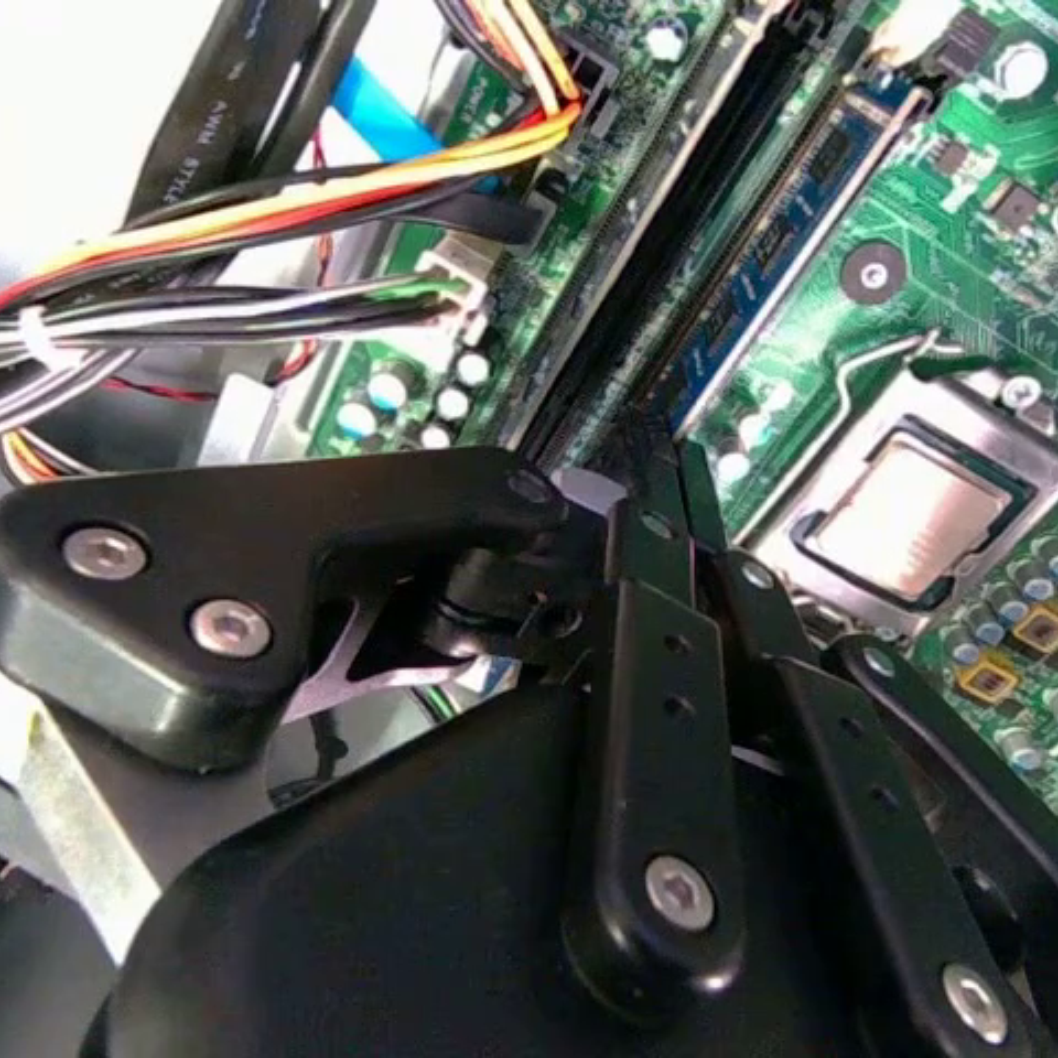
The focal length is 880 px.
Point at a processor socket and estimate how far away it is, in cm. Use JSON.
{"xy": [891, 523], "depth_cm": 18.4}
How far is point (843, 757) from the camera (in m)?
0.089
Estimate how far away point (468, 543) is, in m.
0.109
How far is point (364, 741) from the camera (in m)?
0.253
